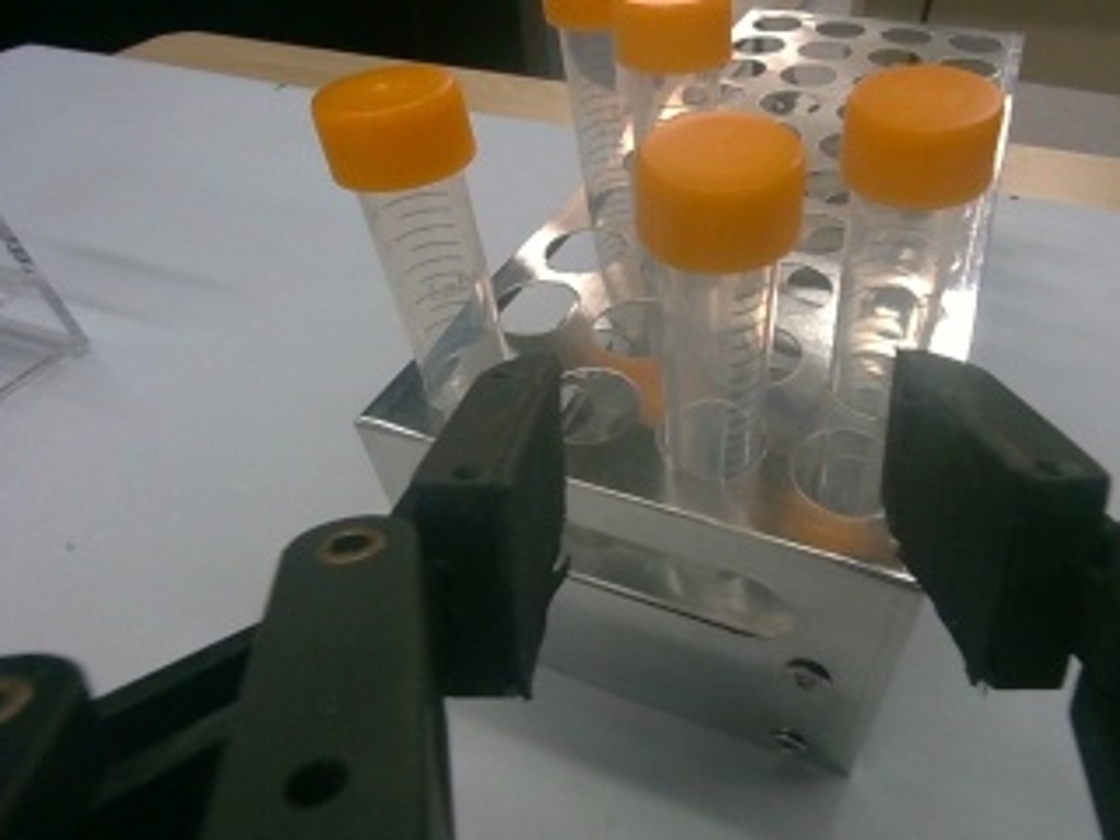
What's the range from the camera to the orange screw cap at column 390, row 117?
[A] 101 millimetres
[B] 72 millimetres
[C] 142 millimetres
[A] 101 millimetres
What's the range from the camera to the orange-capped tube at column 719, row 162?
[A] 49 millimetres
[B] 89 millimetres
[B] 89 millimetres
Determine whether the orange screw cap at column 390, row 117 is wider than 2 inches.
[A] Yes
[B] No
[B] No
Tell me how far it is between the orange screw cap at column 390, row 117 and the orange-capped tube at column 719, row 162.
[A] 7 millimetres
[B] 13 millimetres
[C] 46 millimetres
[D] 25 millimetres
[C] 46 millimetres
